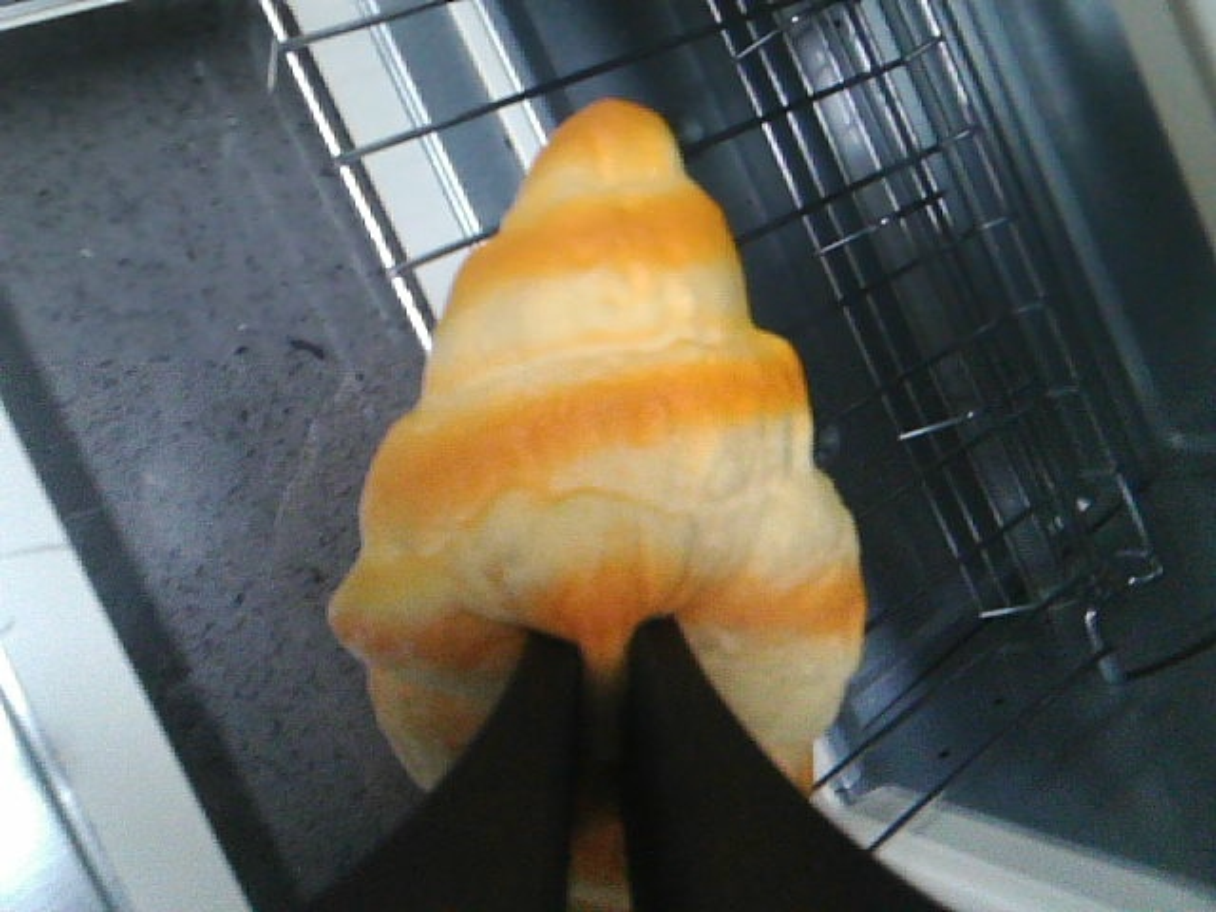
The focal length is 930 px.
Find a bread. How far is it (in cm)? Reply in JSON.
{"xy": [597, 470], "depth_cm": 11.1}
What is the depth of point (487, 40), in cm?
23.4
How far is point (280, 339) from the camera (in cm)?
24.1
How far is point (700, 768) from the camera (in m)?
0.079
